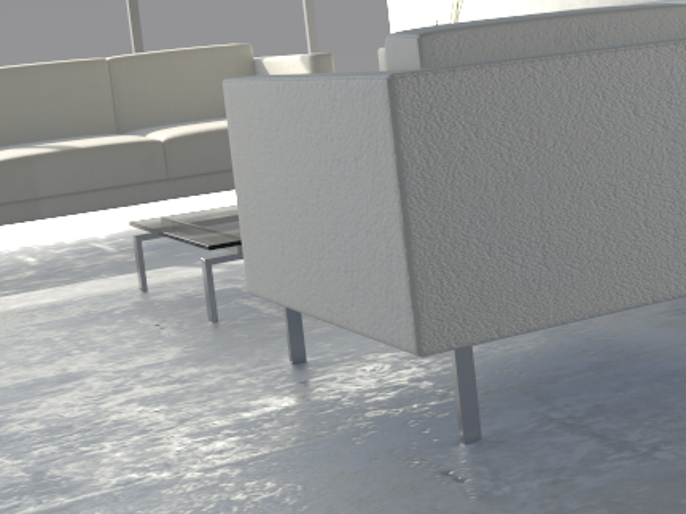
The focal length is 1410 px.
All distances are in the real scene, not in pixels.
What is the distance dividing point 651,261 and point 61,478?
1.02 metres

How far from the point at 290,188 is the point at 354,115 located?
36 centimetres

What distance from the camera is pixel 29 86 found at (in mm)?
5274

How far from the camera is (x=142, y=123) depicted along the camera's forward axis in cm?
546

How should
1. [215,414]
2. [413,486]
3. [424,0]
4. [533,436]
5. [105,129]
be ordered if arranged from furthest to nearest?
[424,0]
[105,129]
[215,414]
[533,436]
[413,486]

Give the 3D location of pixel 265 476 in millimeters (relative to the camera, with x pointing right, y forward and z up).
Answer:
(-116, 2230, -335)

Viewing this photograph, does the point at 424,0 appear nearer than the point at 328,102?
No

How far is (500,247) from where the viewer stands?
2.22 meters

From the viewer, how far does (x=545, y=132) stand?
7.33 feet

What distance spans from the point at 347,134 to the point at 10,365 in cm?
131

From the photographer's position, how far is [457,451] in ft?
7.29

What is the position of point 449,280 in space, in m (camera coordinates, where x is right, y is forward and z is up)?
(0.17, 2.19, -0.04)

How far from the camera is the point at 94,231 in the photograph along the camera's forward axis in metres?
5.55

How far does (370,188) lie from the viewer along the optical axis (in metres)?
2.25

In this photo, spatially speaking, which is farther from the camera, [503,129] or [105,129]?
[105,129]

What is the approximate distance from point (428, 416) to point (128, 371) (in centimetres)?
87

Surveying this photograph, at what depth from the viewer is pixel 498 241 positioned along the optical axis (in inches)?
87.4

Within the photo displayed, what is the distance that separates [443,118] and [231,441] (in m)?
0.68

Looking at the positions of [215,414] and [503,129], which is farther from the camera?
[215,414]

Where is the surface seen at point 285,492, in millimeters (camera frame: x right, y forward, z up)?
(-81, 2141, -345)

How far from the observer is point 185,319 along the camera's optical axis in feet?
11.7

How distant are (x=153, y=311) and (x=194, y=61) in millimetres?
1981

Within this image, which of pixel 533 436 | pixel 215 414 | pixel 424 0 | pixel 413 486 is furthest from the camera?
pixel 424 0
